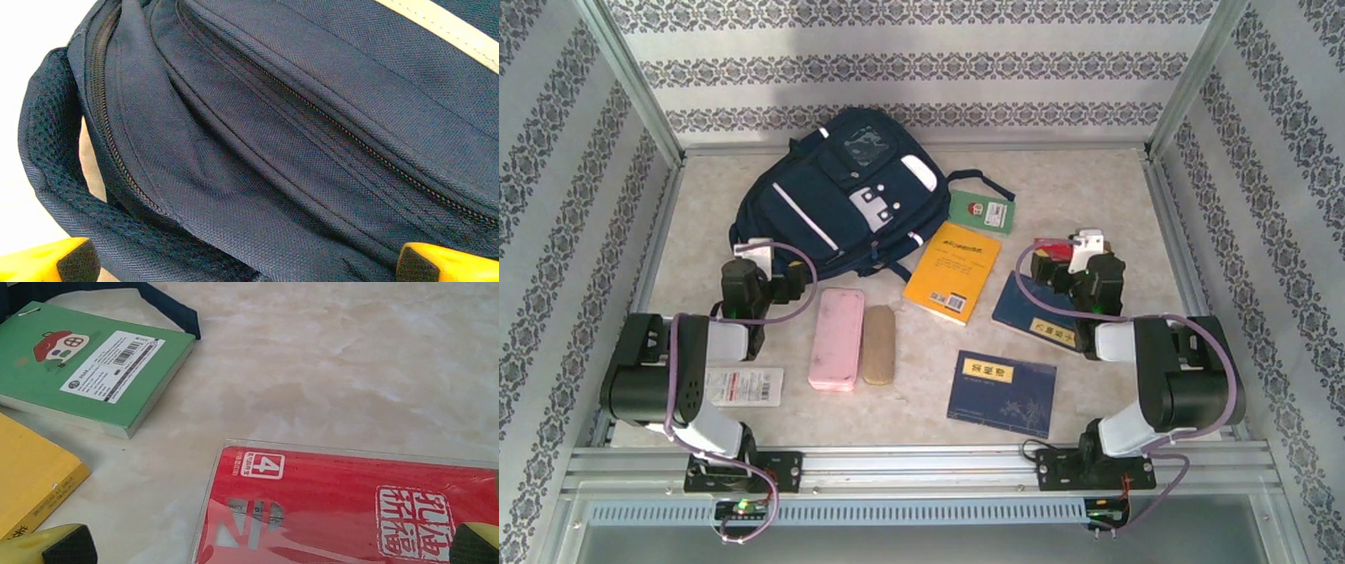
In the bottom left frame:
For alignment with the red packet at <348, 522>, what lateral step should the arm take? Looks like 36 millimetres to the right.
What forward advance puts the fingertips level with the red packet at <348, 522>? Around 63 millimetres forward.
